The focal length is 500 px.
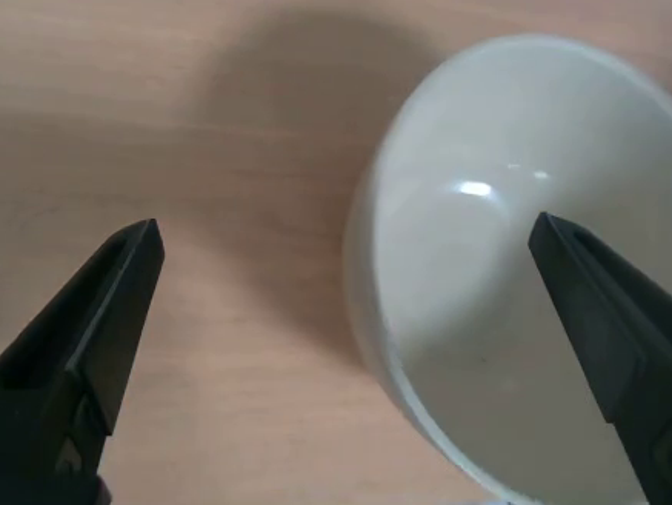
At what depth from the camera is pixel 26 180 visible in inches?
6.55

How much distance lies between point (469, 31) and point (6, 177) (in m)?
0.222

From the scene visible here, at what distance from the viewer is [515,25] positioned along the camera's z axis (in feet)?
0.893

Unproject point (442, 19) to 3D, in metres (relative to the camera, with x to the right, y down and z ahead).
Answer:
(0.053, -0.117, 0.254)

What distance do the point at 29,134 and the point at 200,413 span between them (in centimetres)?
11.4

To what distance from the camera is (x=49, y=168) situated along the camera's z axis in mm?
170

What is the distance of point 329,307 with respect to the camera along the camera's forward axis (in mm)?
194

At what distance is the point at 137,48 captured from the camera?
0.193 m

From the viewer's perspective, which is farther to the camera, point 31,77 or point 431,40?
point 431,40

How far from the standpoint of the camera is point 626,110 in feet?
0.561

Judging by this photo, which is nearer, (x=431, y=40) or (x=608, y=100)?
(x=608, y=100)

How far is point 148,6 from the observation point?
0.655 ft

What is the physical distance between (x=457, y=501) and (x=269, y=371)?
89 mm

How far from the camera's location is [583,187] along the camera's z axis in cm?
19.2

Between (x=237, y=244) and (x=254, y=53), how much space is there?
0.278ft

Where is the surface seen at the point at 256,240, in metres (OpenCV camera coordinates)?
(-0.031, -0.004, 0.190)

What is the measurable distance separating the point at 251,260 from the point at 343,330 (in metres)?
0.044

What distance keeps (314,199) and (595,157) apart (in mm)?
105

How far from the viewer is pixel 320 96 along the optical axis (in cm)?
21.7

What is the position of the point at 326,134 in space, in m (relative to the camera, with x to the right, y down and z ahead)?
(-0.004, -0.050, 0.213)
